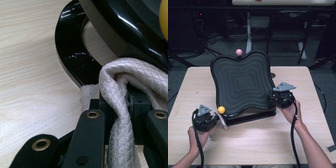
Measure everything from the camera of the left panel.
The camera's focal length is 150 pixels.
estimated depth of the surface at (141, 59) (cm)	8.5
camera proximity the surface at (61, 73) vs the folded white cloth at (155, 80)	folded white cloth at (155, 80)
more remote of the surface at (66, 25) and the surface at (117, 105)	surface at (66, 25)
closer to viewer the surface at (8, 57) vs the surface at (111, 115)	surface at (111, 115)
